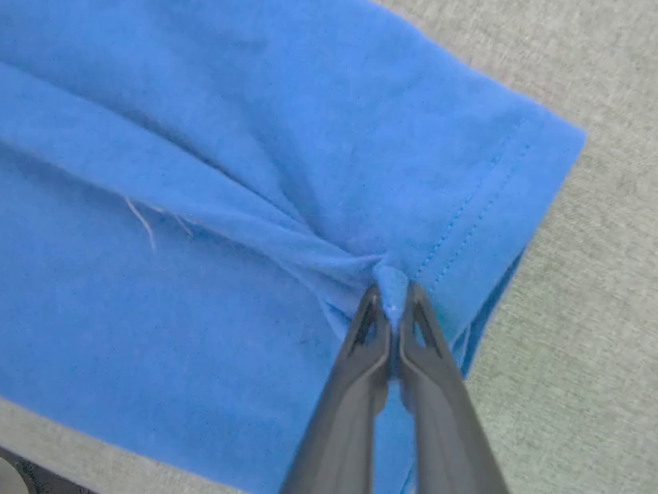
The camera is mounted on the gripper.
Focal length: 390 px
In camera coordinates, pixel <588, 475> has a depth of 11.3 cm.
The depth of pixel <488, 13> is 12.0 cm.
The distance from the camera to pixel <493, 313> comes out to 11.5 cm.
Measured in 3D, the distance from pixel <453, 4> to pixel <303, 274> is 9.4 cm.
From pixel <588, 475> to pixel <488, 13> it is 15.3 cm.
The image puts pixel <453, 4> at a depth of 12.0 cm.
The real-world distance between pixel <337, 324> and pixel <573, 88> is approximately 10.5 cm.
